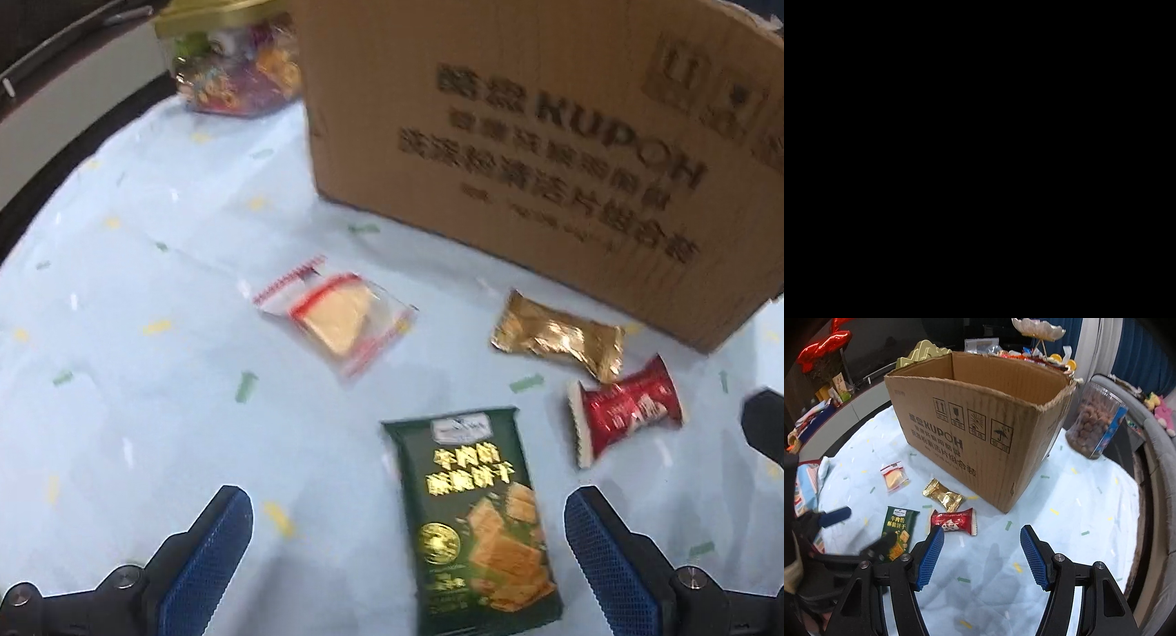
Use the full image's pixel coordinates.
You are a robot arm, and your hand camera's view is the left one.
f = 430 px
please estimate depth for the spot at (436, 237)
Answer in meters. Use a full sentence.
Measured from the camera, the spot at (436, 237) is 0.217m away.
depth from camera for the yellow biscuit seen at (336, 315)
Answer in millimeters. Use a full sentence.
The camera sees the yellow biscuit seen at (336, 315) at a depth of 180mm.
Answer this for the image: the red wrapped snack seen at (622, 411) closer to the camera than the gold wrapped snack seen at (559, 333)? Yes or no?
yes
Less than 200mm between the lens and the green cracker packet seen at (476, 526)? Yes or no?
yes
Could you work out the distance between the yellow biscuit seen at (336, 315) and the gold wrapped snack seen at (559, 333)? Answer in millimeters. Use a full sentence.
The distance of the yellow biscuit seen at (336, 315) from the gold wrapped snack seen at (559, 333) is about 98mm.
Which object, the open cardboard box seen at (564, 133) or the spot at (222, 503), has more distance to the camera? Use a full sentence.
Between the spot at (222, 503) and the open cardboard box seen at (564, 133), the one that lies farther from the camera is the open cardboard box seen at (564, 133).
